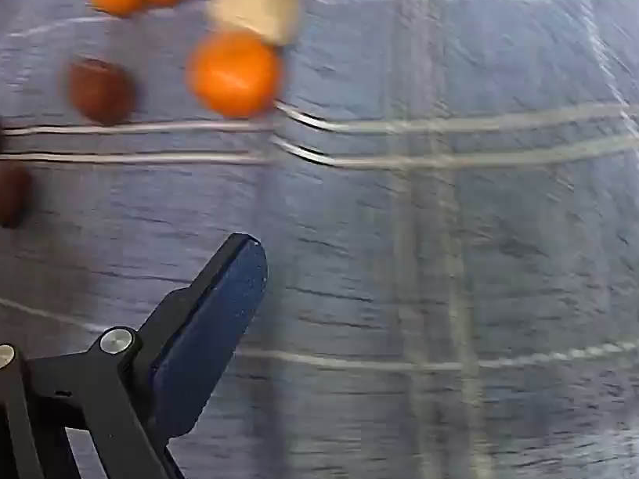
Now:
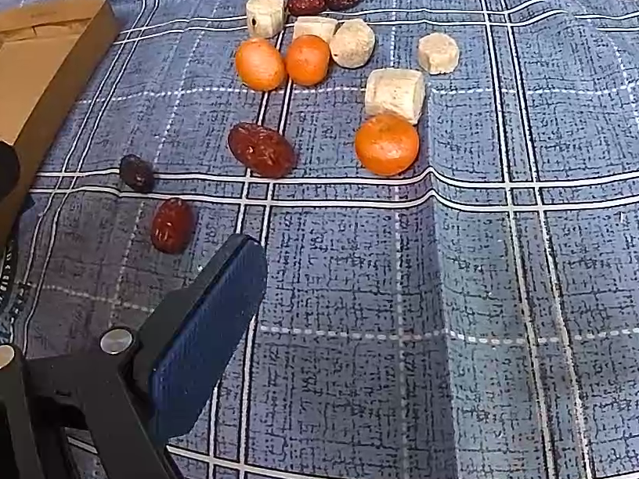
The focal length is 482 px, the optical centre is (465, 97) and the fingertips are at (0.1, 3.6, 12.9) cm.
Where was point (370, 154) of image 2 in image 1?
[208, 86]
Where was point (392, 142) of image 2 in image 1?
[238, 68]
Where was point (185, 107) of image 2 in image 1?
[45, 46]
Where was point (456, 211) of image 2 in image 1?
[321, 168]
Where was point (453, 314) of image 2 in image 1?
[302, 327]
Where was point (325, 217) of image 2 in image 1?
[161, 177]
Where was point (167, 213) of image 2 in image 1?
[8, 177]
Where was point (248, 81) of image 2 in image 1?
[101, 4]
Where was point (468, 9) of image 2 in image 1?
out of view
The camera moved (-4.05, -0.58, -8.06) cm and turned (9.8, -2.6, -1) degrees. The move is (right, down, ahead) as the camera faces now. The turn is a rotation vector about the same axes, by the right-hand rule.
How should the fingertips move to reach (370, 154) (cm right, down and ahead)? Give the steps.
In image 1: (208, 86)
Lens distortion: too large to triangulate
Depth by eye ≈ 24.9 cm
Right of the camera = (x - centre x) · depth / focal length = (370 - 465) · 24.9 / 482 = -4.9 cm
Down from the camera = (y - centre y) · depth / focal length = (154 - 97) · 24.9 / 482 = 2.9 cm
Offset = (right, down, depth) - fingertips = (-4.9, 2.9, 24.9) - (0.1, 3.6, 12.9) = (-5.0, -0.7, 12.0) cm
Would closing now pinch that exact spot? no
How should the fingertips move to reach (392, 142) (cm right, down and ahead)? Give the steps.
In image 1: (238, 68)
Lens distortion: too large to triangulate
Depth by eye ≈ 24.9 cm
Right of the camera = (x - centre x) · depth / focal length = (392 - 465) · 24.9 / 482 = -3.8 cm
Down from the camera = (y - centre y) · depth / focal length = (142 - 97) · 24.9 / 482 = 2.3 cm
Offset = (right, down, depth) - fingertips = (-3.8, 2.3, 24.9) - (0.1, 3.6, 12.9) = (-3.9, -1.3, 12.0) cm
Would closing now pinch that exact spot? no
